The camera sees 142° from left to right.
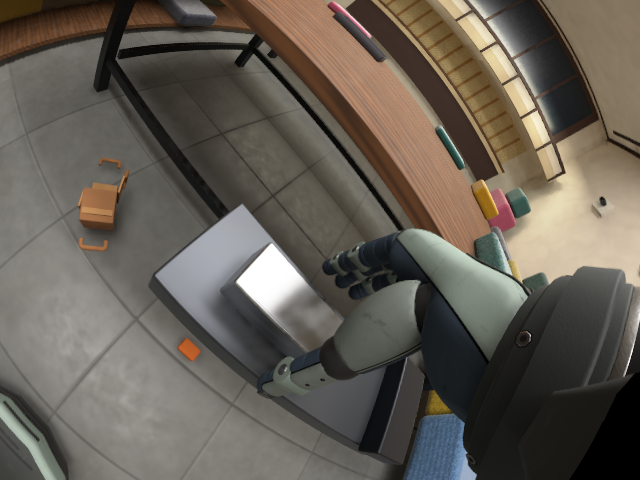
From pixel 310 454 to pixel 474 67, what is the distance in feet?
17.299

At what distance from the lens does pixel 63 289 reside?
0.571 meters

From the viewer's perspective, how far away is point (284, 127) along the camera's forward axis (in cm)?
185.1

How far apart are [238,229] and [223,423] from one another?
1017mm

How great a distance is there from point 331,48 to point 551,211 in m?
4.248

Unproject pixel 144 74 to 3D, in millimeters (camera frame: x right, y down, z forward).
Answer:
(-1063, -1002, 1087)

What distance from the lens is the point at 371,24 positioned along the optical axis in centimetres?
342.8

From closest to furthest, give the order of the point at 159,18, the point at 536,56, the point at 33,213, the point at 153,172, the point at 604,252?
the point at 33,213
the point at 153,172
the point at 159,18
the point at 604,252
the point at 536,56

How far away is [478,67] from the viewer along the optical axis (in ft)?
10.269

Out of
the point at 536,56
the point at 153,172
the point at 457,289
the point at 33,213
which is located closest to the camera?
the point at 457,289

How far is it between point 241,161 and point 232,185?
0.653 ft

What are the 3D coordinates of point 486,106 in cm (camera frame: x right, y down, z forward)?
(290.6, -233.0, 344.9)

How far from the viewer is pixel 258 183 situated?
1441 mm

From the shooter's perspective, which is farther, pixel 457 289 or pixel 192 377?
pixel 192 377

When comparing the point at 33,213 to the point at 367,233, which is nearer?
the point at 33,213

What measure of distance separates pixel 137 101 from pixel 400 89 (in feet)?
4.364

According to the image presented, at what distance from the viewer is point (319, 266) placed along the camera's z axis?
152.9 centimetres

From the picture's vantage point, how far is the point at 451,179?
3.477 ft

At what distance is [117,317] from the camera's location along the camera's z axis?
0.693 m

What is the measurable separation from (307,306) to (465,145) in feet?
16.569

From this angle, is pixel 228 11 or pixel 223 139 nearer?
pixel 223 139

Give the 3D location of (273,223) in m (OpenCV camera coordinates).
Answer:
(-0.256, -0.091, 1.407)

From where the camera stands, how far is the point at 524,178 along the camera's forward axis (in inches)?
152.19
